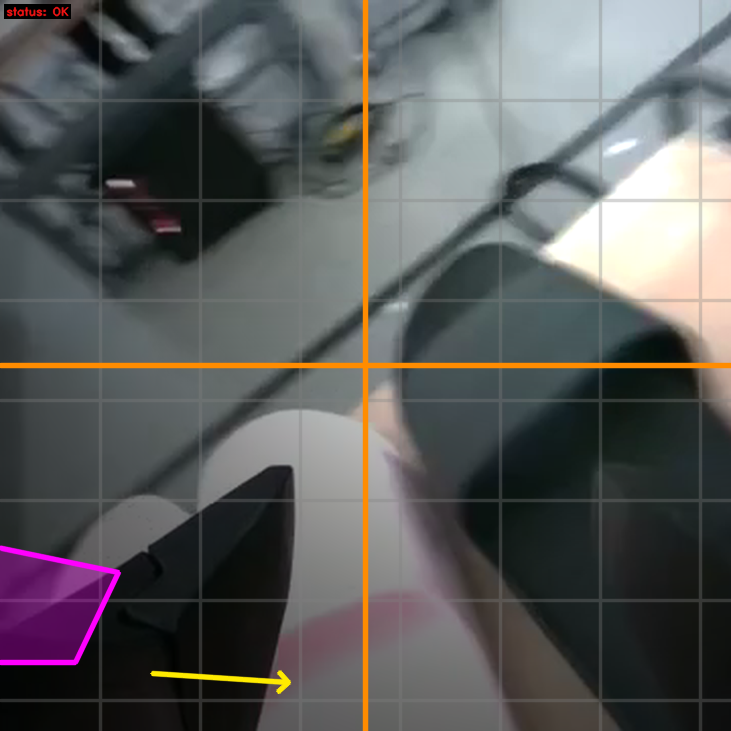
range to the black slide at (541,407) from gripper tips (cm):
9.9
